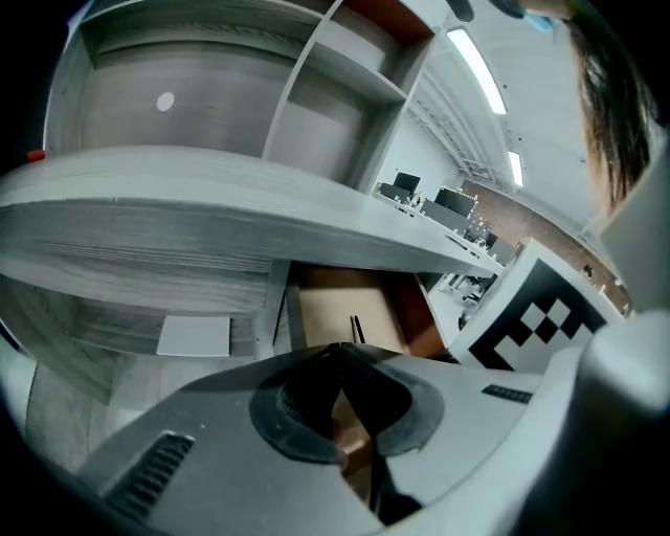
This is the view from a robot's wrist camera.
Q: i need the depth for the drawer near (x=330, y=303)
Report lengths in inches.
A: roughly 7.4 inches
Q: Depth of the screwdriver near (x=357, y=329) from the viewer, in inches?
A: roughly 7.1 inches
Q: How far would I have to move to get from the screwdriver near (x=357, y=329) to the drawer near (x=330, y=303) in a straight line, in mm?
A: roughly 45 millimeters
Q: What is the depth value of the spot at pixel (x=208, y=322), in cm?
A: roughly 37.8 centimeters
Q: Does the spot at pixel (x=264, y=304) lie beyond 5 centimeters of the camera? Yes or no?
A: yes
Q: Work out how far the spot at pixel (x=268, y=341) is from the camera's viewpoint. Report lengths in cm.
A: roughly 13.7 centimeters
